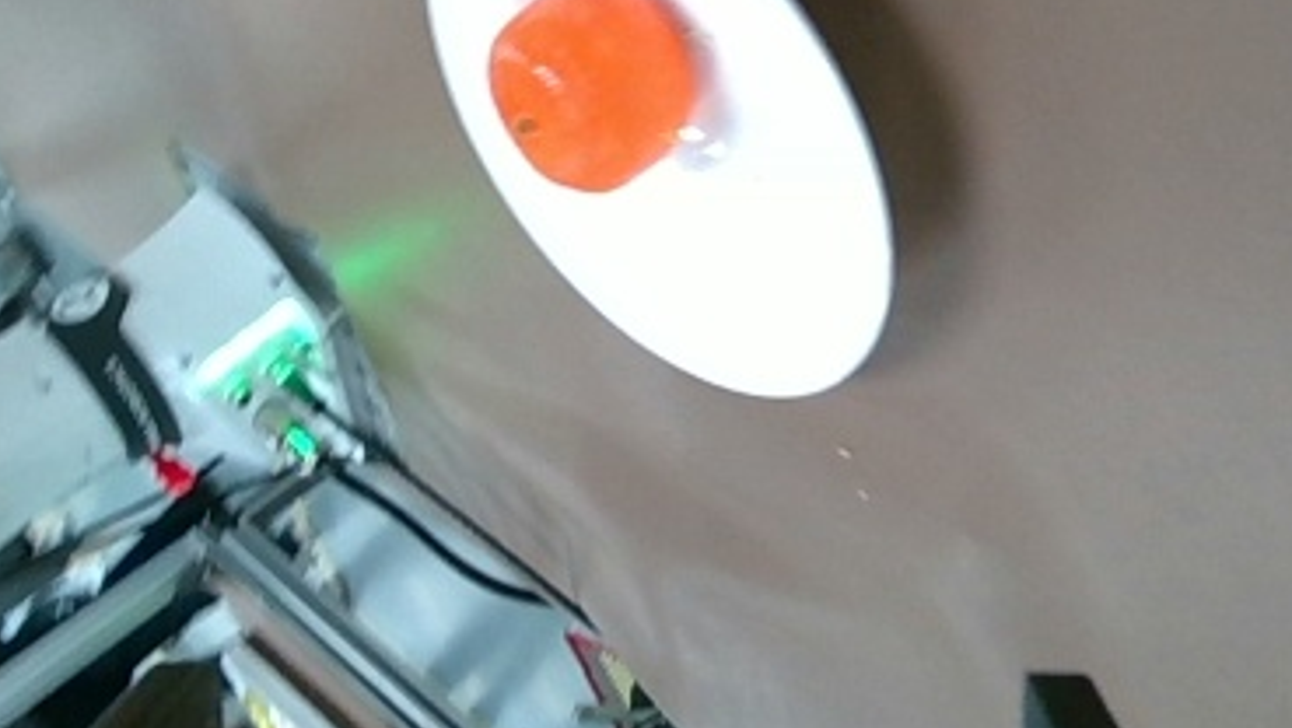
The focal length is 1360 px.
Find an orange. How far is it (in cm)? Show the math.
Pixel: (600, 82)
Endpoints: (511, 137), (686, 21)
Apparent size = sqrt((686 - 511)^2 + (137 - 21)^2) = 210 px
Real size ≈ 6.9 cm
Distance = focal length * real size / apparent size = 1360 * 6.9 / 210 = 44.7 cm
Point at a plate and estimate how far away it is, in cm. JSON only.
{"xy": [768, 257], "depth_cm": 47.4}
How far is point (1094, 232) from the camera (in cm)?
38.3
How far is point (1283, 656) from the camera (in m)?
0.418
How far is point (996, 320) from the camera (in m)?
0.432
